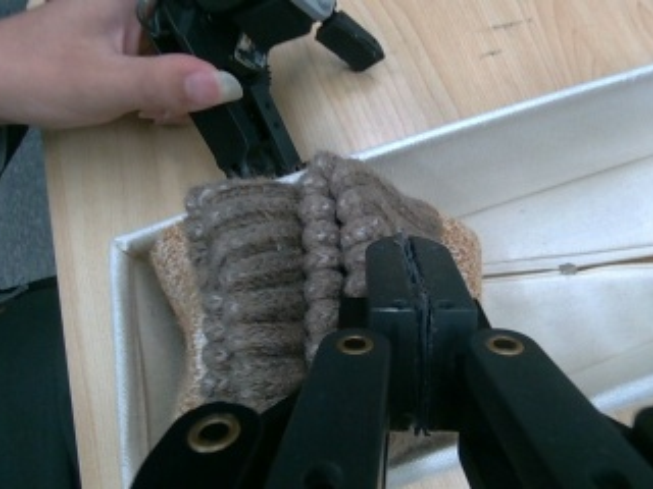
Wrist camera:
How far does the spot at (641, 208) sit from the bin at pixel (651, 133) in centimeters? Number only. Answer: 4.4
How far does the spot at (264, 119) sit from the spot at (537, 188) in centimeters? Number only. Answer: 15.2
How far does the spot at (133, 164) sit from the spot at (362, 41) in centimeters? Number only. Answer: 15.9
How far does the spot at (305, 312) sit from the spot at (643, 296) in centimeters? Number only. Answer: 19.6
hey which is further back, the bin at pixel (651, 133) or the spot at (305, 312) Answer: bin at pixel (651, 133)
Now determine: the spot at (133, 164) or the spot at (641, 208), which is farther from the camera? Answer: spot at (133, 164)
